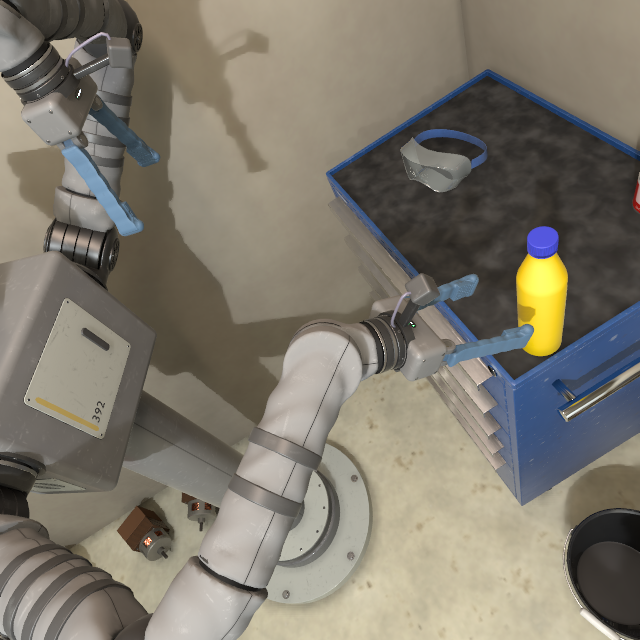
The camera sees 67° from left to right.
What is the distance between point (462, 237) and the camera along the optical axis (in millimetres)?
930

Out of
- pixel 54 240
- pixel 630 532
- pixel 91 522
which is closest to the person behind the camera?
pixel 54 240

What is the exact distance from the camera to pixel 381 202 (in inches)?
41.56

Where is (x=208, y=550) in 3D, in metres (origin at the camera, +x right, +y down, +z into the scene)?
(-0.103, 0.212, 0.447)

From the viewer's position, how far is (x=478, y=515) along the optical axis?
5.054 feet

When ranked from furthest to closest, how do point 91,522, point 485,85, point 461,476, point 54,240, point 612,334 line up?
point 91,522, point 461,476, point 485,85, point 54,240, point 612,334

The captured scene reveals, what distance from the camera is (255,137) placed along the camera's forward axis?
1122 mm

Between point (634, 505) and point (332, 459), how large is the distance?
0.937m

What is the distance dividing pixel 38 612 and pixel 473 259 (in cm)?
80.5

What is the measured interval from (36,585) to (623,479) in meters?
1.550

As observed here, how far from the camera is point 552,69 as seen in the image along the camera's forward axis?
96.9 centimetres

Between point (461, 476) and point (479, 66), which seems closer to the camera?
point (479, 66)

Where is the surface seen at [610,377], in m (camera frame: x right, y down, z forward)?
(0.460, 0.091, 0.768)

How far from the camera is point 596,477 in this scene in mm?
1483

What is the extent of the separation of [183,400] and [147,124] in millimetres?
949

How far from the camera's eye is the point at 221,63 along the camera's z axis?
983mm

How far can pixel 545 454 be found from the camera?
1.104 meters

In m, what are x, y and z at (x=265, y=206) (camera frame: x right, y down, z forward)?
(-0.142, -0.295, 1.262)

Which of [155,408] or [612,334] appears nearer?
[612,334]

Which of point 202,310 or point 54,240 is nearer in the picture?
point 54,240

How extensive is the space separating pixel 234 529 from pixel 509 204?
77.8cm

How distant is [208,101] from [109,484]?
30.42 inches

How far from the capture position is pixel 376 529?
1624 millimetres
